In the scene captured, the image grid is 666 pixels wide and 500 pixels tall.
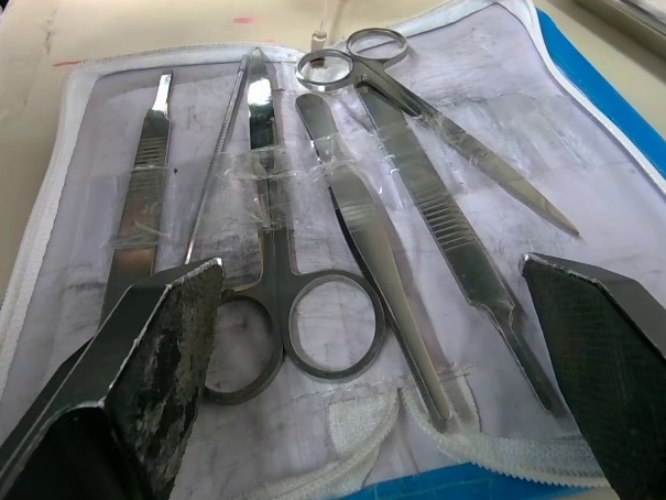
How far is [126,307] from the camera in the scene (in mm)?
68

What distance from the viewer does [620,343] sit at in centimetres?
6.7

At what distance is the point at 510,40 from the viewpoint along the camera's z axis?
15.8cm

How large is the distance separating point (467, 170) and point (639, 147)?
5.2 centimetres

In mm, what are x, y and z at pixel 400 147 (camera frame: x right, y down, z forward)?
(20, -32, 131)

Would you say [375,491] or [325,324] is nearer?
[375,491]

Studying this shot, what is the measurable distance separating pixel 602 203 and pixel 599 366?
0.058m

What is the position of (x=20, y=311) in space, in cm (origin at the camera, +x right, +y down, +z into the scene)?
(-7.5, 1.5, 10.1)

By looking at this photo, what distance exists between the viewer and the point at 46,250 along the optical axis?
113 mm

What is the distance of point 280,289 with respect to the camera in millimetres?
105

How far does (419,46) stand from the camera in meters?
0.167

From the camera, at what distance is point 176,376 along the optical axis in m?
0.073

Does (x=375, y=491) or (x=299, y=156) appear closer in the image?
(x=375, y=491)

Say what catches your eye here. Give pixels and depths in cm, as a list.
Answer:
- flat straight handle (145,174): 13.1 cm

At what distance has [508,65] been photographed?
0.152m

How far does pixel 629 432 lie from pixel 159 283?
0.261ft

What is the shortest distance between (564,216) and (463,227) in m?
0.026

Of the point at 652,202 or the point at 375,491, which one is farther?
the point at 652,202
